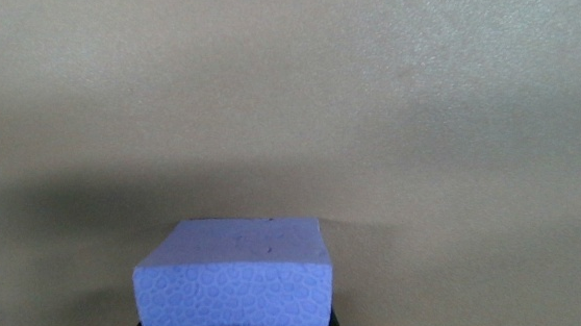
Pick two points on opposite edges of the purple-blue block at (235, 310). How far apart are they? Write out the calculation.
Physical size ≈ 5.8 cm
Edge pixels: (140, 312), (331, 310)
Size in the image = √((331 - 140)² + (312 - 310)²) = 191 px
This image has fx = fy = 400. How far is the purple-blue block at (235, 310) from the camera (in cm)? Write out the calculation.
Distance = focal length × physical size / size in the image = 400 × 5.8 / 191 = 12.1 cm
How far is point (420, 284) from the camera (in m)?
0.170
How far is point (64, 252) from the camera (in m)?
0.185
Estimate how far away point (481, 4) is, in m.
0.156
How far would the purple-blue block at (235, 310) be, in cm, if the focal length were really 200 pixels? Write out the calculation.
Distance = focal length × physical size / size in the image = 200 × 5.8 / 191 = 6.1 cm
